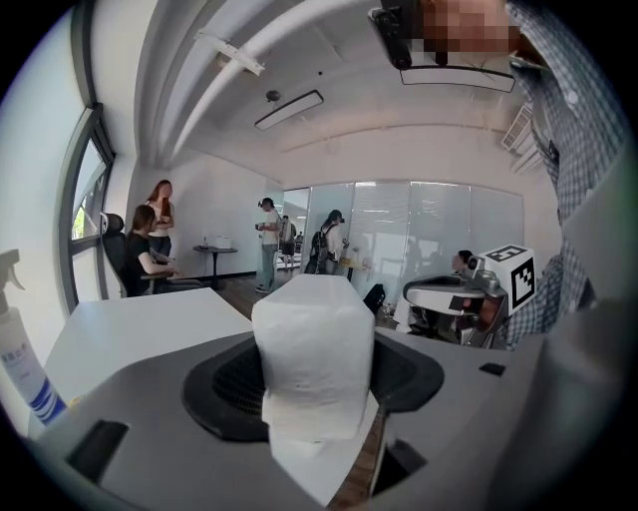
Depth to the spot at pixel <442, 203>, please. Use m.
2.13
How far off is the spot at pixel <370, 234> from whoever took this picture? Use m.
2.85
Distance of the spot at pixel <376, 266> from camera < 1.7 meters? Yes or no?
no
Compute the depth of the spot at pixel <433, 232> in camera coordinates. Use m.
2.22
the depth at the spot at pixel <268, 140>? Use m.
3.19
